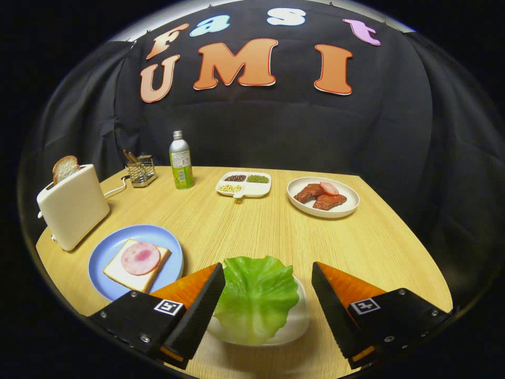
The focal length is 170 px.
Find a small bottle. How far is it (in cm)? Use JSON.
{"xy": [179, 149], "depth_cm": 43.5}
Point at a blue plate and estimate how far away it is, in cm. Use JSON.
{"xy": [149, 233], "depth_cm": 26.8}
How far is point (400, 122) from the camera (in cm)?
53.5
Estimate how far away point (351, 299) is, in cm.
7.8
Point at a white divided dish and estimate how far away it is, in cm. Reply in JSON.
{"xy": [254, 190], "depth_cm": 48.0}
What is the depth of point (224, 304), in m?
0.167
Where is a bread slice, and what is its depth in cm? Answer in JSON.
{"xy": [137, 282], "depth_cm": 16.3}
